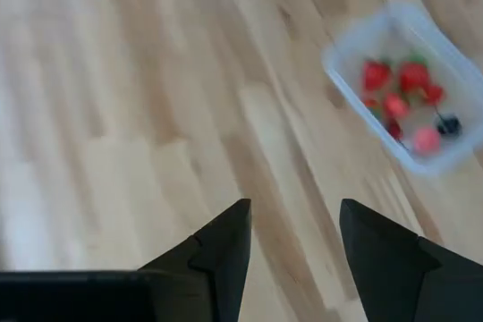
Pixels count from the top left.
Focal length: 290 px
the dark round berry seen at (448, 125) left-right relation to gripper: right
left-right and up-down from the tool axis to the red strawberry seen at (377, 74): 10.7 centimeters right, then 3.8 centimeters up
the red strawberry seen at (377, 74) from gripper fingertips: 27.8 centimeters
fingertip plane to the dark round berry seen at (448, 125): 23.0 centimeters
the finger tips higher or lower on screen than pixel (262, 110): lower
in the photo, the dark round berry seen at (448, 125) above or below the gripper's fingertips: above
